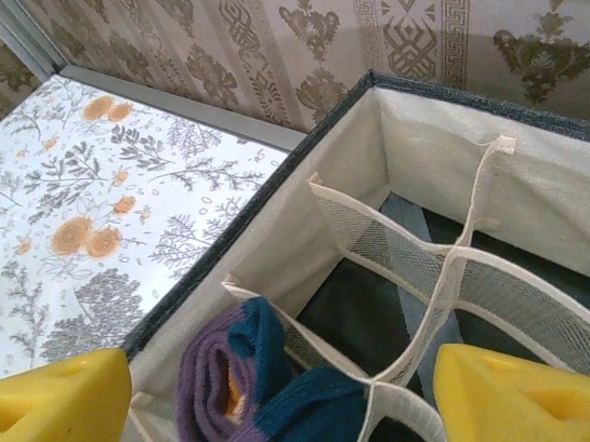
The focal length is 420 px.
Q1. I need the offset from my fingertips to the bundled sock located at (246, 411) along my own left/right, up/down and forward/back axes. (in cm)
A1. left 1.2 cm, down 6.0 cm, forward 3.7 cm

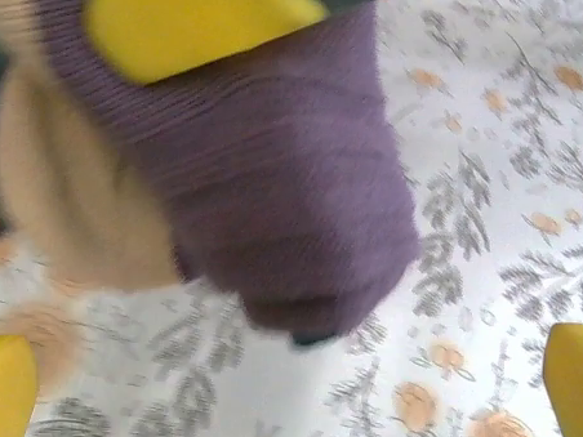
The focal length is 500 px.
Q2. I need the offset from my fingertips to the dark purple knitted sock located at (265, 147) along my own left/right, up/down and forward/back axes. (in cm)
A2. left 0.4 cm, up 3.7 cm, forward 1.1 cm

